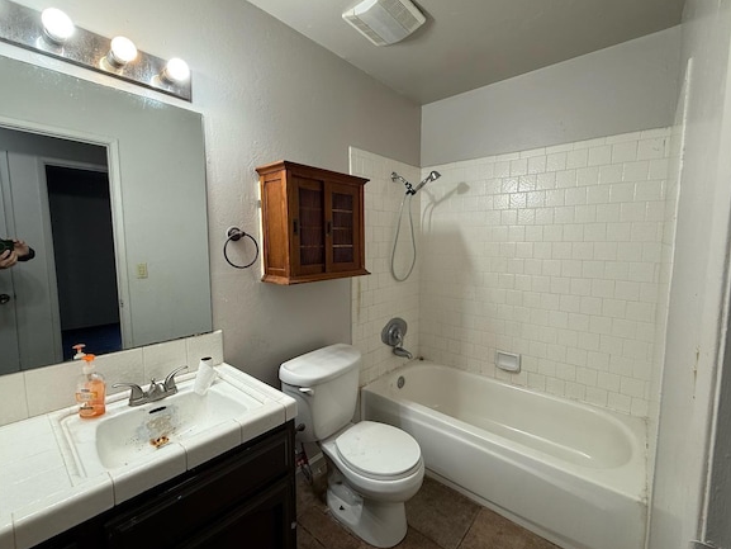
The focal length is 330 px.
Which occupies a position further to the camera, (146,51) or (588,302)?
(588,302)

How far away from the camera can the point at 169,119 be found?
1306 millimetres

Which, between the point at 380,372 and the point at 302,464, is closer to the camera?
the point at 302,464

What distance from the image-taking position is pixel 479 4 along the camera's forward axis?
148 centimetres

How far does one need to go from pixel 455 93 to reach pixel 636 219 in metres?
1.41

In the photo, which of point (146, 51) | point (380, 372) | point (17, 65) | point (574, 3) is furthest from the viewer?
point (380, 372)

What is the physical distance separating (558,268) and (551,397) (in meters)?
0.82

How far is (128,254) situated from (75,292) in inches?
7.9

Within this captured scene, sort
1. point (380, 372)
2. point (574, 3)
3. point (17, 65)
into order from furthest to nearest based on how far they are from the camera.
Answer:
point (380, 372) > point (574, 3) > point (17, 65)

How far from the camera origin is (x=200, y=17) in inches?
53.6

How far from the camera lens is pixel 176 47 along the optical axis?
1310 mm

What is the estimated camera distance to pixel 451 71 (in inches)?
79.6

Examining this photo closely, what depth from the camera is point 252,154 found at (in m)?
1.56

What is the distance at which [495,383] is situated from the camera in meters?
2.28

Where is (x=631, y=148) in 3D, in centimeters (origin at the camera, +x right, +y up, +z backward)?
(145, 68, -175)

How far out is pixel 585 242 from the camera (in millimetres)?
1915

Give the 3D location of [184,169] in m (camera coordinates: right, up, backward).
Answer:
(-0.74, 0.43, -1.35)

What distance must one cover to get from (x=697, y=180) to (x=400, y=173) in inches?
70.8

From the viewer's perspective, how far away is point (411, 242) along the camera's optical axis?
2519mm

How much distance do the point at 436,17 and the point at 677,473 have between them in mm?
1890

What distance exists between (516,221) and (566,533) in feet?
5.44

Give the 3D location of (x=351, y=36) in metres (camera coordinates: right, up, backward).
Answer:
(-0.07, 1.25, -1.71)

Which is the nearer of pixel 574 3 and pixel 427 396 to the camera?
pixel 574 3
